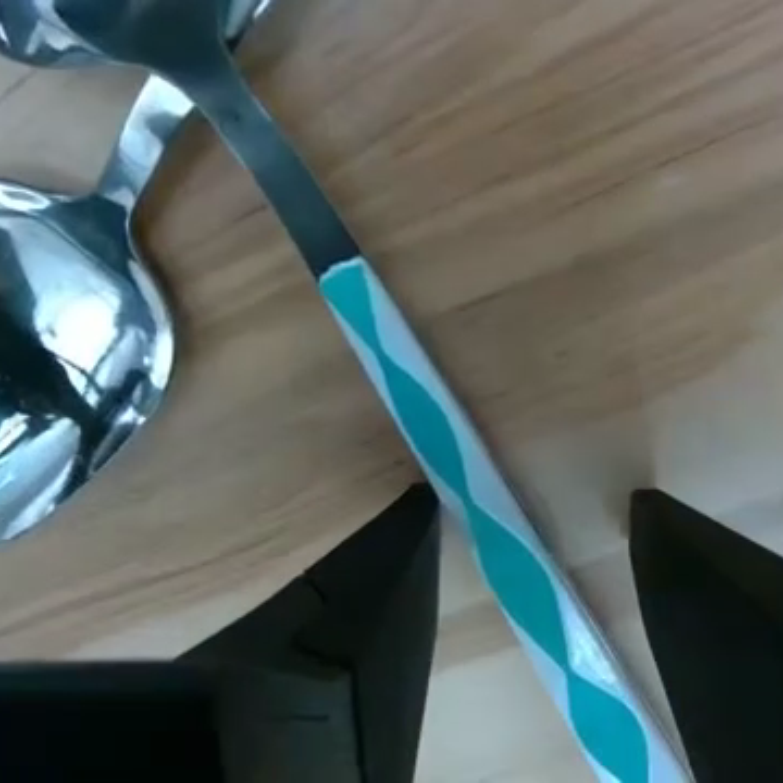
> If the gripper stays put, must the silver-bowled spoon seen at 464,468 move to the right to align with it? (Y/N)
Y
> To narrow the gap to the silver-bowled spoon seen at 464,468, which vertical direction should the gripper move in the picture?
up
